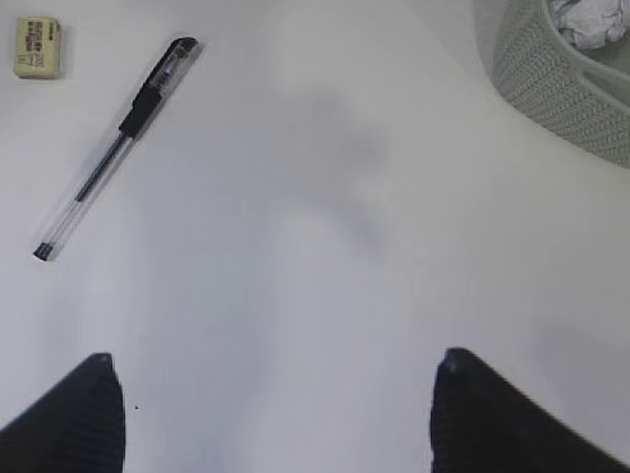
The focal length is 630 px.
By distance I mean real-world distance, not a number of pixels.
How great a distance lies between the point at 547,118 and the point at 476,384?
11.76 inches

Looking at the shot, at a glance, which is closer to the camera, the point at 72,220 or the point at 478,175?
the point at 72,220

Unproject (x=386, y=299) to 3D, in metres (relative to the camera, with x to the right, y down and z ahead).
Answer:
(0.040, 0.036, 0.359)

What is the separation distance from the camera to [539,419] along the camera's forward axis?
0.301ft

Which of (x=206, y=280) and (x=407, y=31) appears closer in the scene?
(x=206, y=280)

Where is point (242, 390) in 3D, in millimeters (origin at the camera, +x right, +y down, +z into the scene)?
(-40, 84, 341)

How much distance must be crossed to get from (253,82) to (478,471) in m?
0.30

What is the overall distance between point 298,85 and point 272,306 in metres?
0.13

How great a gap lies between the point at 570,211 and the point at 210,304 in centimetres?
21.7

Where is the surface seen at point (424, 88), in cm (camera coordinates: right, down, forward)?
(6.5, -8.8, 38.0)

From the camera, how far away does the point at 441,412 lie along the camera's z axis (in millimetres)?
115

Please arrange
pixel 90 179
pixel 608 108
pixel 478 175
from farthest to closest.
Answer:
pixel 478 175 → pixel 90 179 → pixel 608 108

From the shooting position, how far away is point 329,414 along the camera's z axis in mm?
345

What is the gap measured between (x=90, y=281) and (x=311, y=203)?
13.1 cm

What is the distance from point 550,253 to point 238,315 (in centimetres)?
18.4

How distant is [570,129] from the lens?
364 millimetres

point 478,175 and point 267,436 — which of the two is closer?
point 267,436

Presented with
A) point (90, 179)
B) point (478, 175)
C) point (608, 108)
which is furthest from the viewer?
point (478, 175)

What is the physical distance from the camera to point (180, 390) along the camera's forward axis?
33.7 cm

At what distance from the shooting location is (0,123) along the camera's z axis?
34.6 centimetres

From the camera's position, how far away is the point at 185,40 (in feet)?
1.18

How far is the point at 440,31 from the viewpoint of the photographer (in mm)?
387

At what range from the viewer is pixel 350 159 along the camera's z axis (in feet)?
1.21
